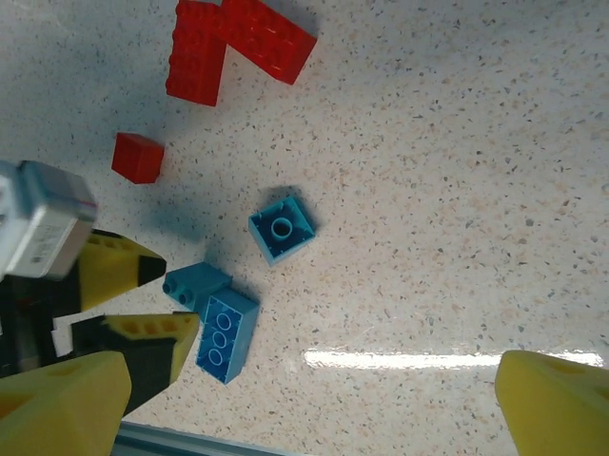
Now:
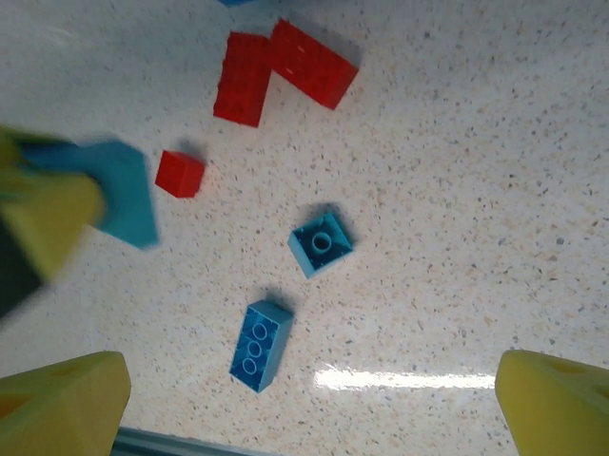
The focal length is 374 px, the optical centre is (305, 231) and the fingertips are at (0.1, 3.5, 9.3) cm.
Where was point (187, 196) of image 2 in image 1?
[147, 181]
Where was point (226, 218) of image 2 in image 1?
[189, 204]
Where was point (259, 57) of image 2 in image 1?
[210, 28]
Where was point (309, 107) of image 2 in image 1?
[267, 82]
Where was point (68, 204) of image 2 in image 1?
out of view
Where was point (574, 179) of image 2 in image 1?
[544, 154]
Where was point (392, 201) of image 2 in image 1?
[355, 183]
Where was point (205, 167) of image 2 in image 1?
[164, 150]
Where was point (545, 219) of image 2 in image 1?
[514, 199]
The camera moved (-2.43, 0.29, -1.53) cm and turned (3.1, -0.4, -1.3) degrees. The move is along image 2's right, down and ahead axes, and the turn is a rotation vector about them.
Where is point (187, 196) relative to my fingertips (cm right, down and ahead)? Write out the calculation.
Same point in image 1: (147, 181)
Lens distortion: small
Without the rotation = (147, 181) rotated by (-3.1, 0.4, 1.3) degrees = (152, 198)
Disparity in x = 152 − 187 = -35 px
Pixels from centre = 152 − 305 = -153 px
Depth = (focal length × move right − pixels from centre × move ahead) / disparity = (374 × (-2.43) − (-153) × (-1.53)) / (-35) = (-908.82 − 234.09) / (-35) = -1142.91 / (-35) = 32.7 cm
Right of the camera = (x − centre x) × depth / focal length = (187 − 305) × 32.7 / 374 = -10.3 cm
Down from the camera = (y − centre y) × depth / focal length = (196 − 231) × 32.7 / 374 = -3.1 cm
From the fingertips = (right, down, depth) − fingertips = (-10.3, -3.1, 32.7) − (0.1, 3.5, 9.3) = (-10.4, -6.6, 23.4) cm
Is that point where the fingertips would close? no
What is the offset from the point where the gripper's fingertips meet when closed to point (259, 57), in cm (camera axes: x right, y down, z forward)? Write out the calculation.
Same point in image 1: (210, 28)
Lens distortion: small
Without the rotation = (210, 28) rotated by (-3.1, 0.4, 1.3) degrees = (220, 52)
Disparity in x = 220 − 259 = -39 px
Pixels from centre = 220 − 305 = -85 px
Depth = (focal length × move right − pixels from centre × move ahead) / disparity = (374 × (-2.43) − (-85) × (-1.53)) / (-39) = (-908.82 − 130.05) / (-39) = -1038.87 / (-39) = 26.6 cm
Right of the camera ≈ -3.4 cm
Down from the camera ≈ -12.6 cm
From the fingertips = (right, down, depth) − fingertips = (-3.4, -12.6, 26.6) − (0.1, 3.5, 9.3) = (-3.5, -16.1, 17.3) cm
Is that point where the fingertips would close? no
